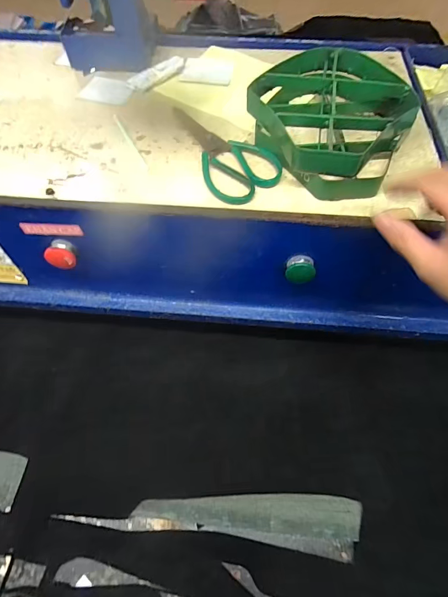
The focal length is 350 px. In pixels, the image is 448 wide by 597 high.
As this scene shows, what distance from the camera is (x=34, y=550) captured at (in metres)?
0.507

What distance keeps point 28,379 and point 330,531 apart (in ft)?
1.800

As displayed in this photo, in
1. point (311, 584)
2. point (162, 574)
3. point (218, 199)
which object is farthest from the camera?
point (311, 584)

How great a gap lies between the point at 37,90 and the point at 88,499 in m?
0.675

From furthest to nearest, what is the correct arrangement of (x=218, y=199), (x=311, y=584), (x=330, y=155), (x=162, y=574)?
(x=311, y=584), (x=162, y=574), (x=218, y=199), (x=330, y=155)

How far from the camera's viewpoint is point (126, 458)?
1.841ft

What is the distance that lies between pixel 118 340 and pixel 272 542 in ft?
1.373

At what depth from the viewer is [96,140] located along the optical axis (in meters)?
0.504

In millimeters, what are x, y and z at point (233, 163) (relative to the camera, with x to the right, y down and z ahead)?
(12, -184, 469)

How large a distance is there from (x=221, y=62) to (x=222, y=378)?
0.554 meters

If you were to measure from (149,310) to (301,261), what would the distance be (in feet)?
0.849

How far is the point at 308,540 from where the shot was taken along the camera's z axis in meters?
0.506

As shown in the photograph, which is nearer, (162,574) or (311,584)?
(162,574)

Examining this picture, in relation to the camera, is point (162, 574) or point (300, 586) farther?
point (300, 586)

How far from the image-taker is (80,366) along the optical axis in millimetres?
630

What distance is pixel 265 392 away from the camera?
59.6 centimetres

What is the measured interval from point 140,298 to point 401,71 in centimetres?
59.7

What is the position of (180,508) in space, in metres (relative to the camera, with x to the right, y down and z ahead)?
(-0.066, 0.316, 0.519)

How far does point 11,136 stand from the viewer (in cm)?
50.8

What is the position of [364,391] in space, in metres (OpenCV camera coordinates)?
(0.242, 0.160, 0.596)

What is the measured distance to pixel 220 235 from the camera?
45.8 cm

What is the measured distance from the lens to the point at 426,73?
0.613 metres

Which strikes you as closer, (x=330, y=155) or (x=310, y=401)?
(x=330, y=155)
